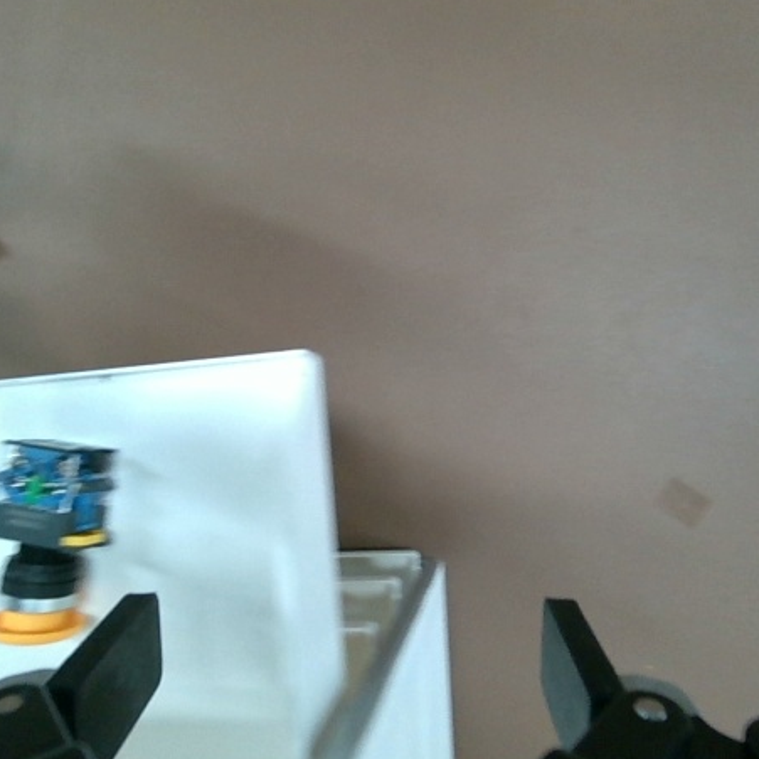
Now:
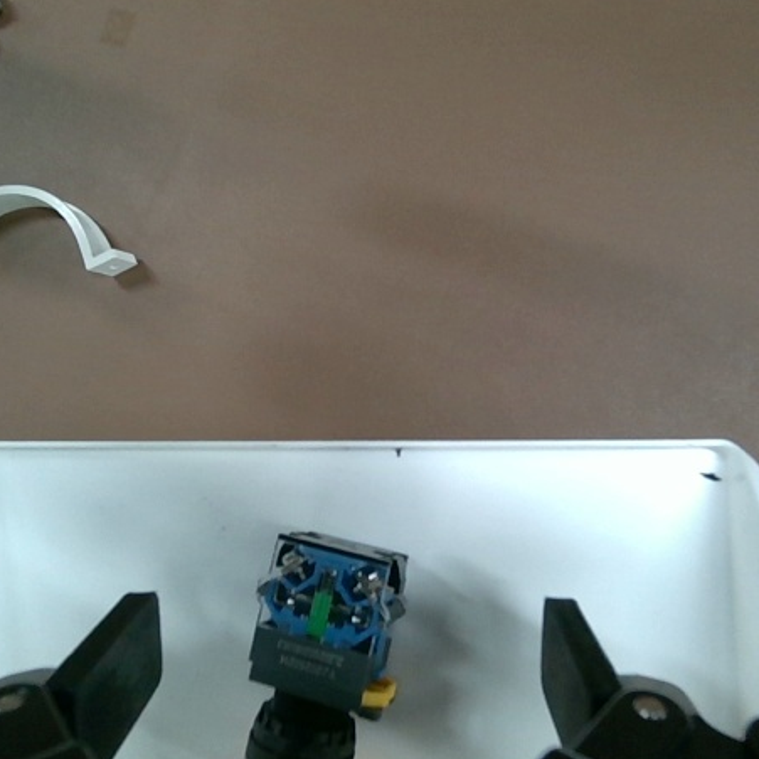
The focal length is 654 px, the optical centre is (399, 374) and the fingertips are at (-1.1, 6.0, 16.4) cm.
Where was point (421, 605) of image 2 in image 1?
[133, 482]
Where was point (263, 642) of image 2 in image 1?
out of view
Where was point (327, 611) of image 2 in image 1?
[39, 488]
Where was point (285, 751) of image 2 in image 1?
[26, 580]
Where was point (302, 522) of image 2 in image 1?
[42, 431]
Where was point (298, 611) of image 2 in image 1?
[21, 489]
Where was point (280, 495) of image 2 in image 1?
[30, 414]
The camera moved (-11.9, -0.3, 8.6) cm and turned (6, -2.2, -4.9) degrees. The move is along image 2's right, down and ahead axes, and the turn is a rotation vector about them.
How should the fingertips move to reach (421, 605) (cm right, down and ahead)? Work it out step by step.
Same point in image 1: (133, 482)
Lens distortion: small
With the camera's turn undone = (133, 482) rotated by (-6, 2.2, 4.9) degrees = (145, 529)
Disparity in x = 145 - 421 = -276 px
Pixels from centre = 145 - 399 = -254 px
Depth = (focal length * move right - pixels from centre * move ahead) / disparity = (654 * (-11.9) - (-254) * 8.6) / (-276) = (-7782.6 - (-2184.4)) / (-276) = -5598.2 / (-276) = 20.3 cm
Right of the camera = (x - centre x) * depth / focal length = (421 - 399) * 20.3 / 654 = 0.7 cm
Down from the camera = (y - centre y) * depth / focal length = (605 - 374) * 20.3 / 654 = 7.2 cm
Offset = (right, down, depth) - fingertips = (0.7, 7.2, 20.3) - (-1.1, 6.0, 16.4) = (1.8, 1.2, 3.9) cm
If I closed now, would that point be between the fingertips? no
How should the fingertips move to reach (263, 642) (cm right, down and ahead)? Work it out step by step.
Same point in image 1: out of view, so can't triangulate
Depth: about 17.6 cm
Right of the camera = (x - centre x) * depth / focal length = (263 - 399) * 17.6 / 654 = -3.7 cm
Down from the camera = (y - centre y) * depth / focal length = (642 - 374) * 17.6 / 654 = 7.2 cm
Offset = (right, down, depth) - fingertips = (-3.7, 7.2, 17.6) - (-1.1, 6.0, 16.4) = (-2.6, 1.2, 1.2) cm
If I closed now, would that point be between the fingertips? maybe
